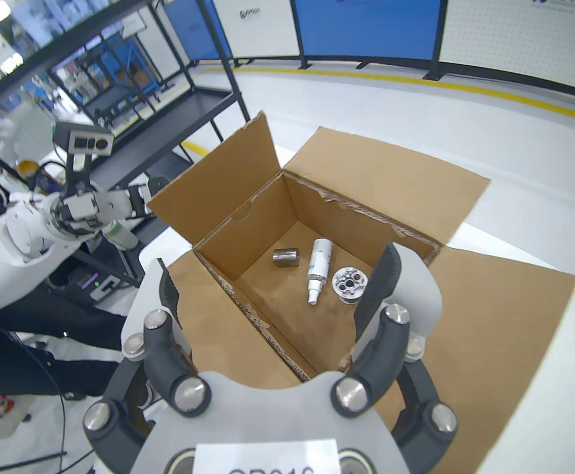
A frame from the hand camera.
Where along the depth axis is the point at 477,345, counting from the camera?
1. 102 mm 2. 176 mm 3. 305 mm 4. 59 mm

2.

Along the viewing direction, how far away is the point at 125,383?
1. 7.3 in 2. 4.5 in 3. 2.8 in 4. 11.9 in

3.

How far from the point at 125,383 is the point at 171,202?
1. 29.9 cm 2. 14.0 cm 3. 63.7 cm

1.

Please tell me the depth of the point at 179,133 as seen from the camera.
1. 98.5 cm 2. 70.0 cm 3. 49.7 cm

2.

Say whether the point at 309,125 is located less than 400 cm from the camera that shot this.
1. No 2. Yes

2.

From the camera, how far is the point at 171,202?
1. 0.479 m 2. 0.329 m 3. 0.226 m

2.

